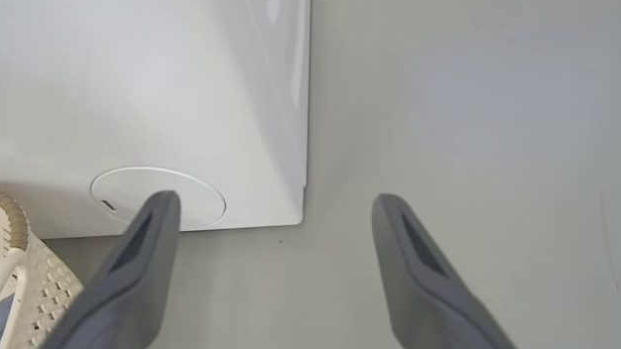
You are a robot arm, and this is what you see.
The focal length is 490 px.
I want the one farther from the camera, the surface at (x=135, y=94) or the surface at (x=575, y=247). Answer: The surface at (x=575, y=247)
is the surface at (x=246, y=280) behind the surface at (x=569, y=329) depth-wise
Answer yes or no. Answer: Yes
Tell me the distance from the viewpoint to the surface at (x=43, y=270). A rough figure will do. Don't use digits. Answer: Three hundred forty-seven millimetres
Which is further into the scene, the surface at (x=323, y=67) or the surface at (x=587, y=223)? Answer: The surface at (x=323, y=67)
